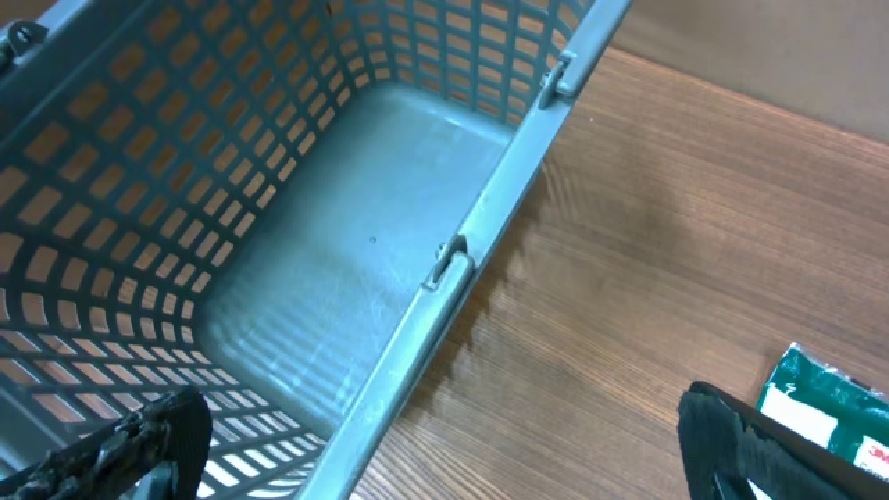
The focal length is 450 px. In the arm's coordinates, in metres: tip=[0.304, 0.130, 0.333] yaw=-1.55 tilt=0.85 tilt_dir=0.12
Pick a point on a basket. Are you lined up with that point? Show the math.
Basket: pixel (272, 153)
Going straight down, the gripper lands at: (482, 429)
Offset right in the image ≈ -0.203 m
Offset up in the image ≈ 0.254 m
Image right, in the arm's axes = (cos(yaw), sin(yaw)) = (cos(-1.55), sin(-1.55)) = (0.021, -1.000)
Image up, in the arm's axes = (-sin(yaw), cos(yaw)) = (1.000, 0.021)
Move = offset right × image right + offset up × image up = -0.203 × (0.021, -1.000) + 0.254 × (1.000, 0.021) = (0.250, 0.208) m
New position = tip + move = (0.304, 0.130) + (0.250, 0.208) = (0.554, 0.338) m
Distance to move = √(0.250² + 0.208²) = 0.325 m
Lined up (within 0.02 m)? 0.325 ≥ 0.02, so no
